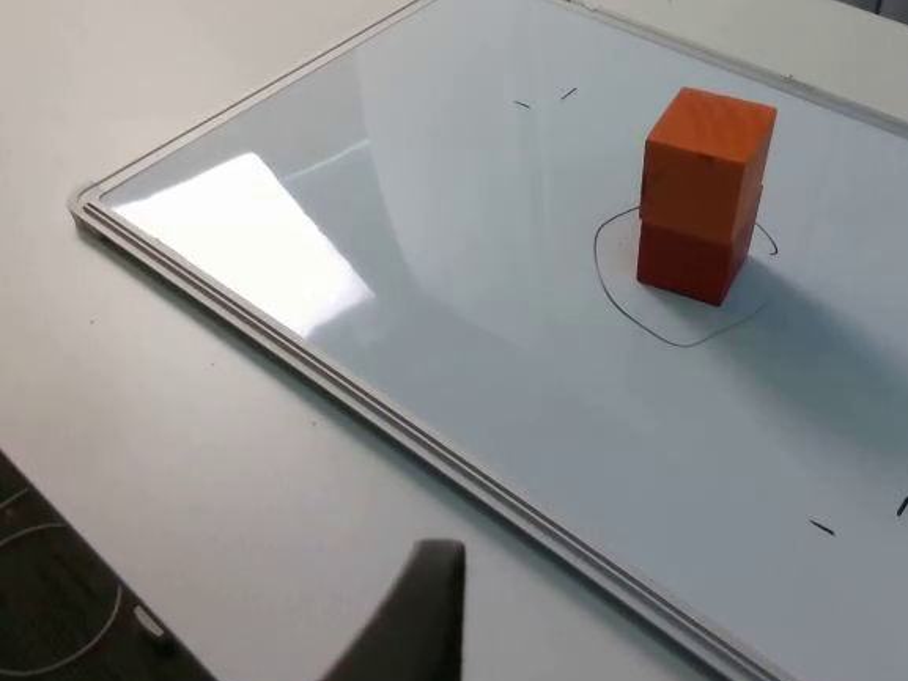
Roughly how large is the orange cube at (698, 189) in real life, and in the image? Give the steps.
Physical span ≈ 10.6 cm
Edges: (677, 291), (719, 94)
Span in the image = √((719 - 677)² + (291 - 94)²) = 201 px
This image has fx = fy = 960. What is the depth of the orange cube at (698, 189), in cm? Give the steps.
Depth = focal length × physical span / span in the image = 960 × 10.6 / 201 = 50.6 cm
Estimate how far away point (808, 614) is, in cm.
41.0
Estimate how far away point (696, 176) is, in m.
0.468
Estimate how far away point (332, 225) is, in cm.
58.5
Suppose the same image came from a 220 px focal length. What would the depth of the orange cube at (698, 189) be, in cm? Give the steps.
Depth = focal length × physical span / span in the image = 220 × 10.6 / 201 = 11.6 cm
